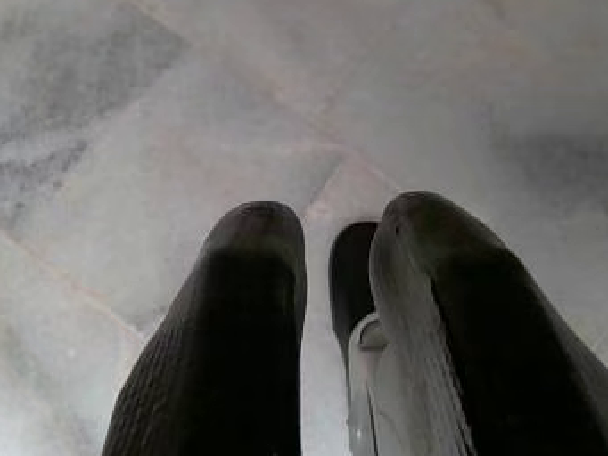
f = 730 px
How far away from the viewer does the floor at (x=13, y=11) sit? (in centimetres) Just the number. 66.2
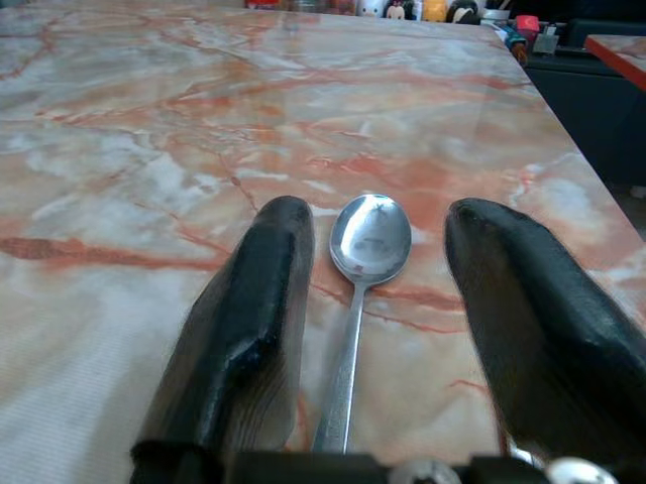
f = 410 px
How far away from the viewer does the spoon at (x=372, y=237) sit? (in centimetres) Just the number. 18.1
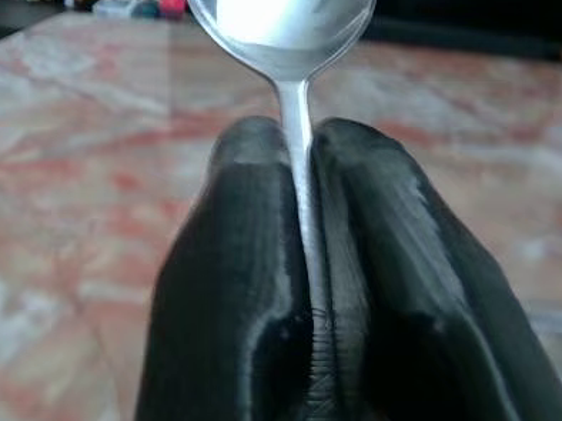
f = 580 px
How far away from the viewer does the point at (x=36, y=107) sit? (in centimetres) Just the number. 44.4
